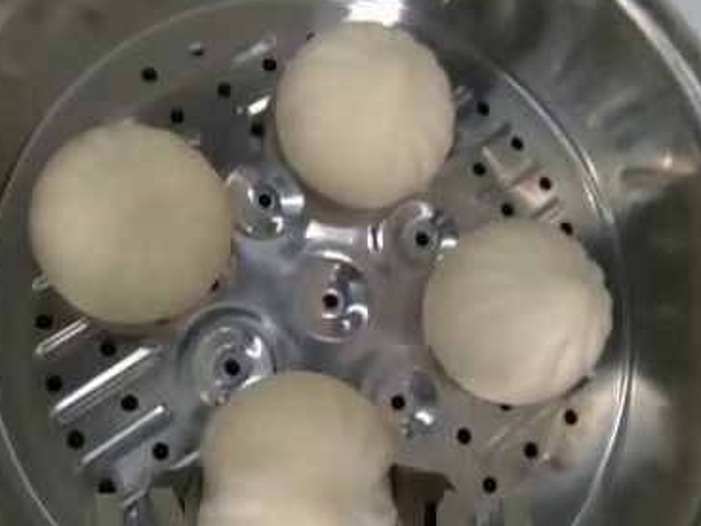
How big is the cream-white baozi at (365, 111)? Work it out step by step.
Real size ≈ 6.8 cm
Edges: (365, 23), (365, 206)
Size in pixels = 206 - 23 = 183 px
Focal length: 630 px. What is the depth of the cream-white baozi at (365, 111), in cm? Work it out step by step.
Depth = focal length · real size / size in pixels = 630 · 6.8 / 183 = 23.4 cm
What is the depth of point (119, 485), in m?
0.24
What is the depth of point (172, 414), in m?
0.25
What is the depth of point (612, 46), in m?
0.24
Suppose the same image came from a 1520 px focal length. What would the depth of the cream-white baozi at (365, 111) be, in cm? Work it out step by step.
Depth = focal length · real size / size in pixels = 1520 · 6.8 / 183 = 56.5 cm
